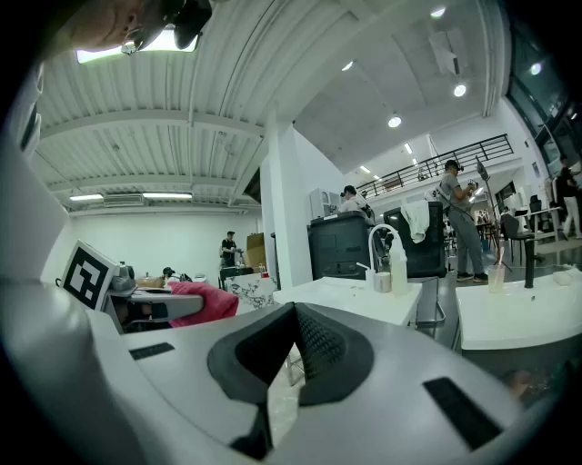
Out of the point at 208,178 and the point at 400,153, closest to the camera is the point at 208,178.
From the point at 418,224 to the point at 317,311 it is 1.1 metres.
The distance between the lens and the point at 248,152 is 2.3 metres.
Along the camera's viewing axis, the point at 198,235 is 3.9 metres out.
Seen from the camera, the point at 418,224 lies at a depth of 0.8 metres.
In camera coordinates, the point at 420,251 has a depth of 0.9 metres.
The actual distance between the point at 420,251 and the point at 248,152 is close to 2.9 metres.
